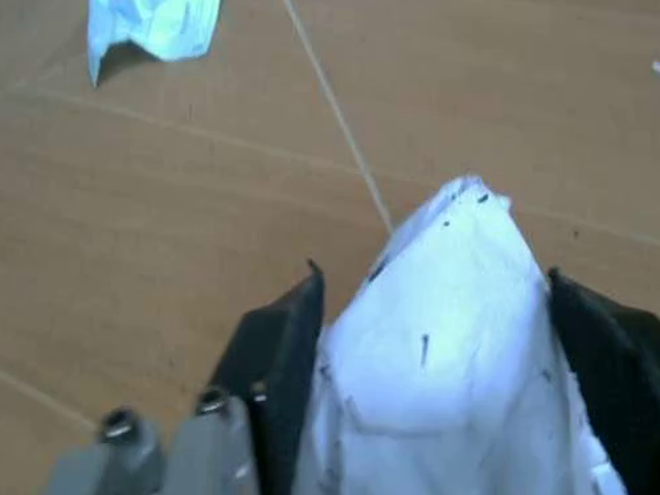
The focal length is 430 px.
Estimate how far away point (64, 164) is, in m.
0.288
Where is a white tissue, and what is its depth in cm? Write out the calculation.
Position in the image: (163, 13)
Opposite edges: (87, 31), (213, 31)
Apparent size = 213 − 87 = 126 px
Actual size ≈ 9.2 cm
Distance from the camera = focal length × actual size ÷ apparent size = 430 × 9.2 ÷ 126 = 31.4 cm
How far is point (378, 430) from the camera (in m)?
0.123
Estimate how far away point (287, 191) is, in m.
0.255
